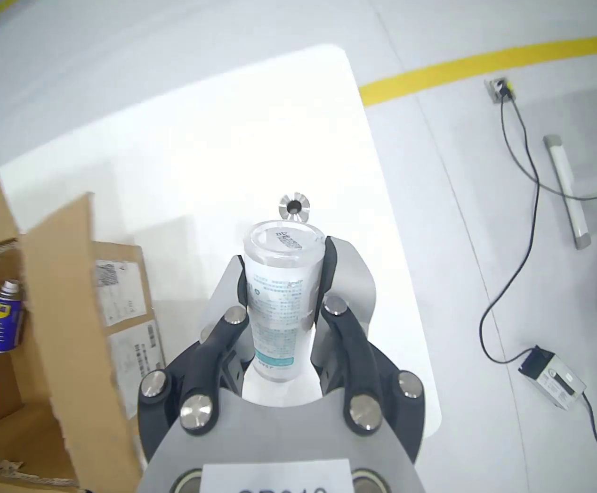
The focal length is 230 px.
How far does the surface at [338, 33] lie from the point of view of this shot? Approximately 99.4 cm.
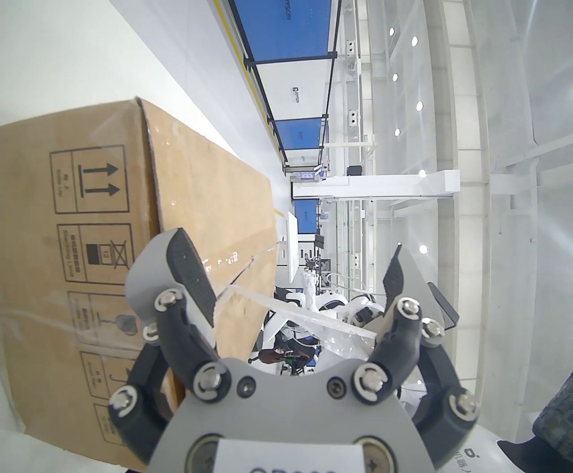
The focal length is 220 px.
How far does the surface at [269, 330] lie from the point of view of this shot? Approximately 207.6 cm.
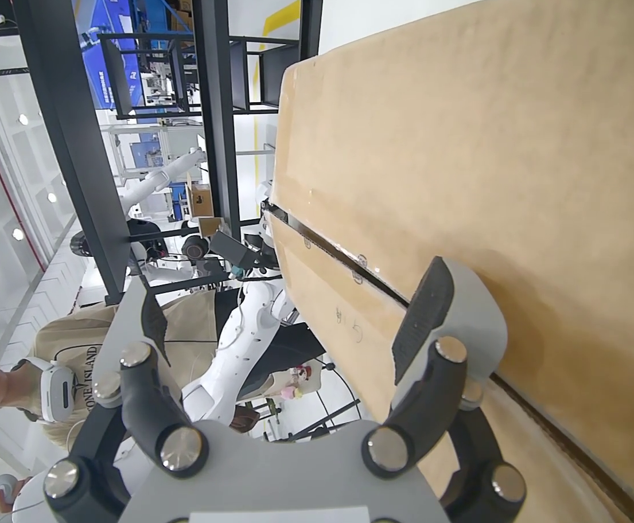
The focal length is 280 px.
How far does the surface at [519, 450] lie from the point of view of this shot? Approximately 9.1 cm.
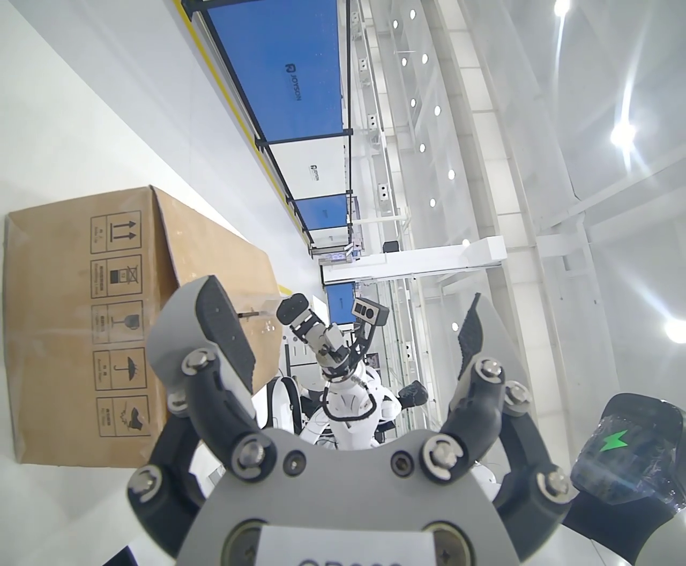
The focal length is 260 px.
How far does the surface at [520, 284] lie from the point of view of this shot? Approximately 602.5 cm.
